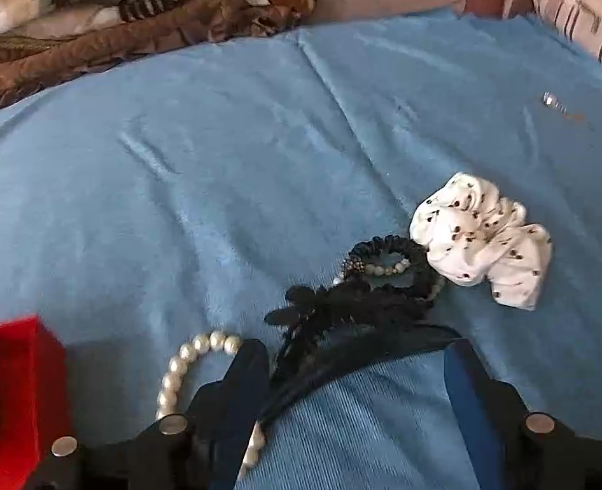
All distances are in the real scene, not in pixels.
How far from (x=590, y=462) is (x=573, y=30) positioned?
0.639 metres

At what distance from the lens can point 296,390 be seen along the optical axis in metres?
0.181

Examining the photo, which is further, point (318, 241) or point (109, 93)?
point (109, 93)

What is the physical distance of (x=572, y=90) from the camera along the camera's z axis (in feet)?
1.225

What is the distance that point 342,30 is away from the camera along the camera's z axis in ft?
1.423

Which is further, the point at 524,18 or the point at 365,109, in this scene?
the point at 524,18

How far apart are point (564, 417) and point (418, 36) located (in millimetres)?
445

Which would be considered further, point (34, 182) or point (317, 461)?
point (34, 182)

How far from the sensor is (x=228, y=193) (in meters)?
0.261

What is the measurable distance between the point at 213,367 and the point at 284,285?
0.061m

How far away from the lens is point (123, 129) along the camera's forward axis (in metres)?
0.306

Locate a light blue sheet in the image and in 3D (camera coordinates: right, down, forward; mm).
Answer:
(170, 201), at (-89, -29, 257)

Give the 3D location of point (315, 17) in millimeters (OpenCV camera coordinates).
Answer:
(10, -298, 454)

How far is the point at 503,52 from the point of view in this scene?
418 mm

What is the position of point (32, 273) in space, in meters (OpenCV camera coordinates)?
(-0.183, 0.019, 0.219)

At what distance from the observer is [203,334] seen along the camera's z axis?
0.198 metres

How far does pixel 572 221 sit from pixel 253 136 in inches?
10.12

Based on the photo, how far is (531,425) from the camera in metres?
0.066
